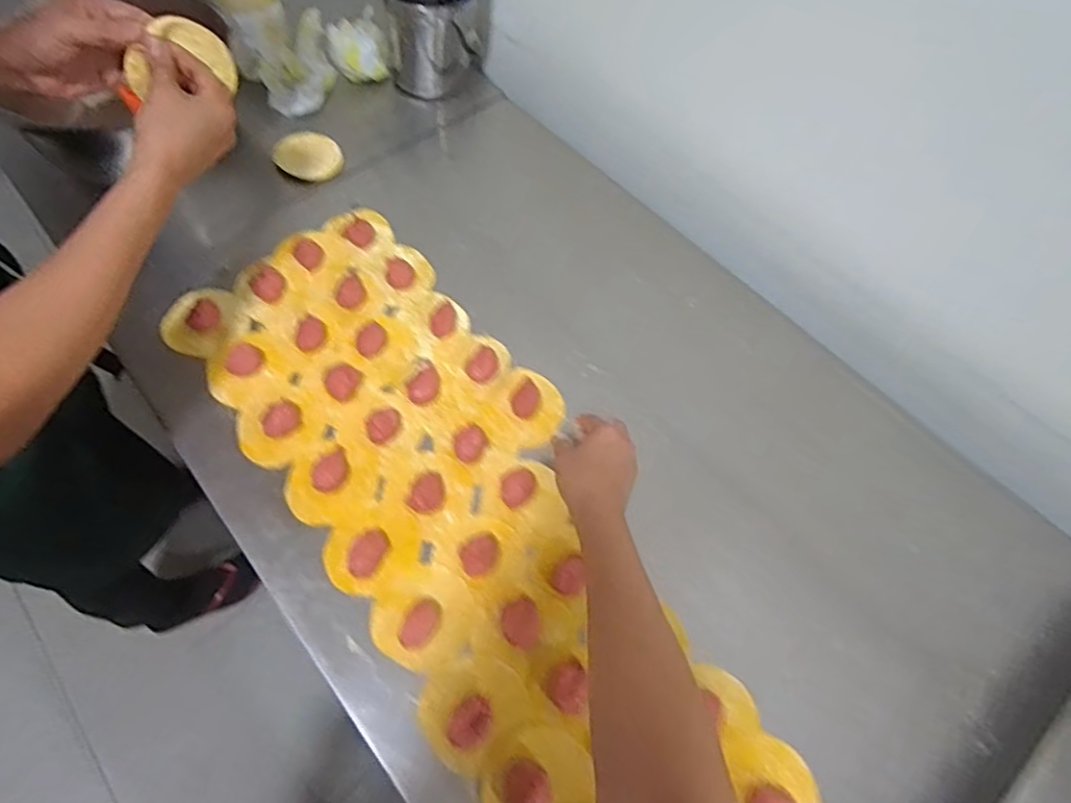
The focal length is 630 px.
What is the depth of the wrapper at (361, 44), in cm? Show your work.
Endpoints: (344, 18), (375, 83)
Actual size ≈ 10.0 cm
Size in pixels = √((375 − 344)² + (83 − 18)²) = 72 px
Distance = focal length × actual size / size in pixels = 630 × 10.0 / 72 = 87.5 cm
